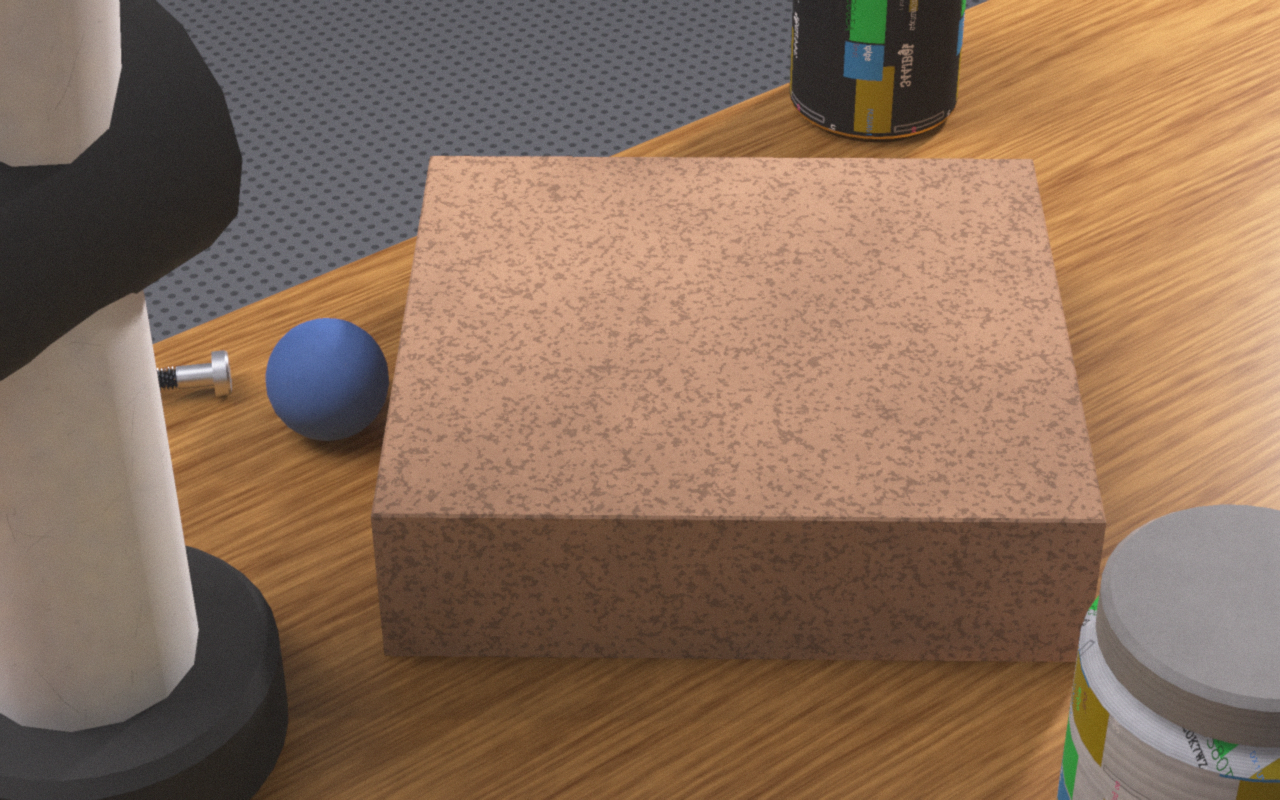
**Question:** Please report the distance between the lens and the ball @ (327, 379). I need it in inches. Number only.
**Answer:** 30.1

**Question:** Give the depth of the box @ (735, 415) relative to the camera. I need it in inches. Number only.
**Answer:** 28.0

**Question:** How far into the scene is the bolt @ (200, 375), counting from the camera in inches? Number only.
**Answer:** 31.6

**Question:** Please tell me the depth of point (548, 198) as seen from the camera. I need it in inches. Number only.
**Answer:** 31.7

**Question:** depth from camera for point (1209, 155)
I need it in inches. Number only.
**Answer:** 36.5

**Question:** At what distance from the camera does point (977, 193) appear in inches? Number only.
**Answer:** 31.7

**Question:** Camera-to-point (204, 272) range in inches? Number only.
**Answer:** 91.5

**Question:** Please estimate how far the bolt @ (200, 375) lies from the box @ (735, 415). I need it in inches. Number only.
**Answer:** 7.8

